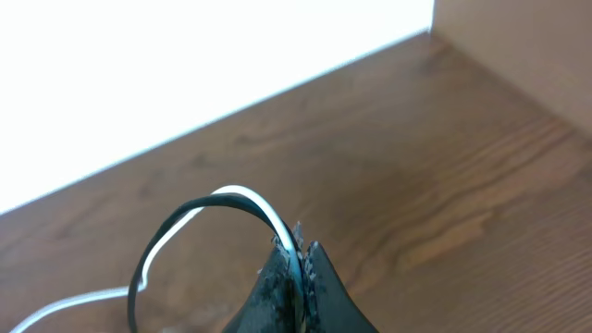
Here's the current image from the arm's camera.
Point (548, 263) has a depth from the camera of 28.1 centimeters.
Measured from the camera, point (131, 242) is 41.3 centimeters away.
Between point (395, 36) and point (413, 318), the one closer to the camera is point (413, 318).
